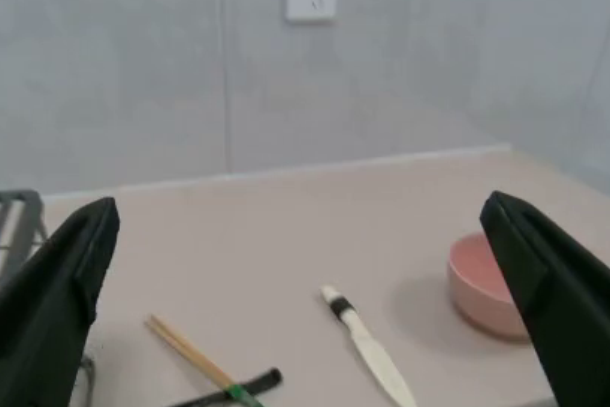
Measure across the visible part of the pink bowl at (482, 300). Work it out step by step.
Actual size: about 12.2 cm
Edges: (457, 241), (499, 337)
Size in pixels = sqrt((499 - 457)^2 + (337 - 241)^2) = 105 px
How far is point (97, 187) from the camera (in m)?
0.890
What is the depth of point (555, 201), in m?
0.848
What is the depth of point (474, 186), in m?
0.900
